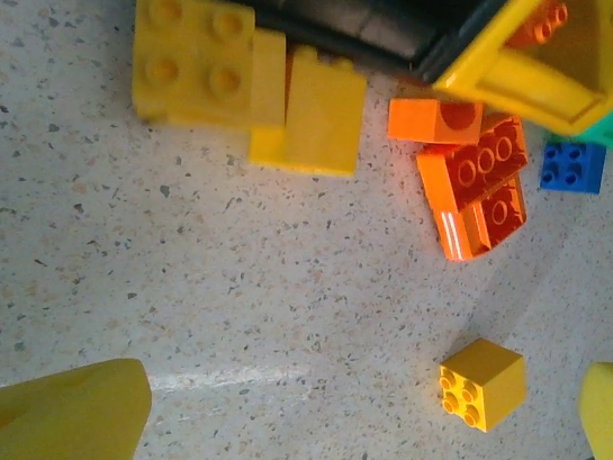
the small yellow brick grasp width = 5 centimeters
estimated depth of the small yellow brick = 24 centimeters
